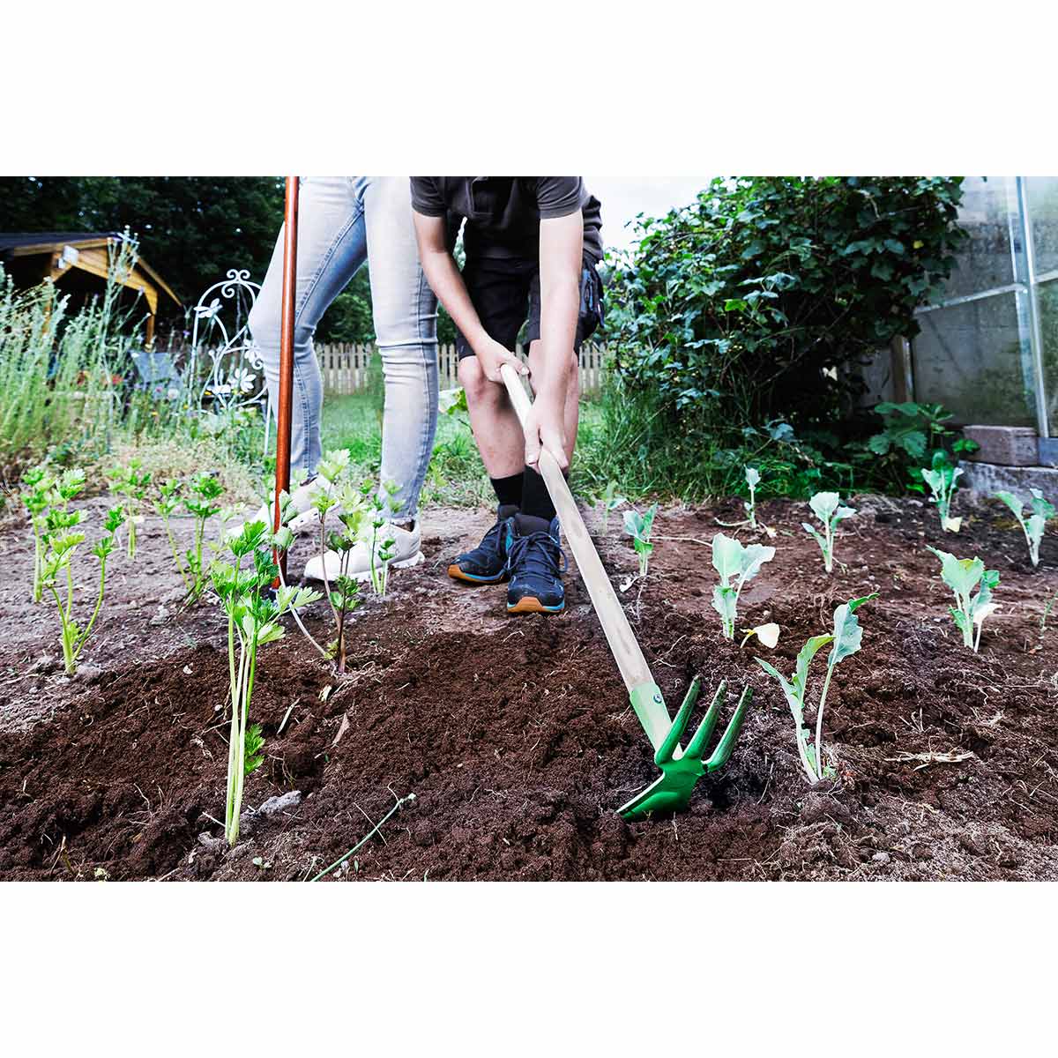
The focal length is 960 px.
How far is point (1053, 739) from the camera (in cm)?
143.9
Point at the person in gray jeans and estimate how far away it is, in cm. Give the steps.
Position in the image: (398, 339)
Opposite edges: (347, 176), (366, 573)
Apparent size = √((366 − 347)² + (573 − 176)²) = 397 px
Actual size ≈ 87.5 cm
Distance from the camera = focal length × actual size / apparent size = 960 × 87.5 / 397 = 211.6 cm
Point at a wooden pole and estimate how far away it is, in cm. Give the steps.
Position in the image: (285, 361)
Opposite edges: (285, 577), (291, 176)
Apparent size = √((291 − 285)² + (577 − 176)²) = 401 px
Actual size ≈ 79.4 cm
Distance from the camera = focal length × actual size / apparent size = 960 × 79.4 / 401 = 190.1 cm
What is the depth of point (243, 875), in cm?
125.1
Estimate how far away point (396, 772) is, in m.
1.390
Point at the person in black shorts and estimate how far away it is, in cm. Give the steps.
Position in the image: (488, 319)
Opposite edges: (507, 176), (529, 612)
Apparent size = √((529 − 507)² + (612 − 176)²) = 437 px
Actual size ≈ 90.5 cm
Distance from the camera = focal length × actual size / apparent size = 960 × 90.5 / 437 = 198.8 cm
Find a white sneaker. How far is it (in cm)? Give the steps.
Position in the image: (363, 555)
Opposite edges: (305, 575), (420, 540)
Apparent size = √((420 − 305)² + (575 − 540)²) = 120 px
Actual size ≈ 26.5 cm
Distance from the camera = focal length × actual size / apparent size = 960 × 26.5 / 120 = 212.0 cm
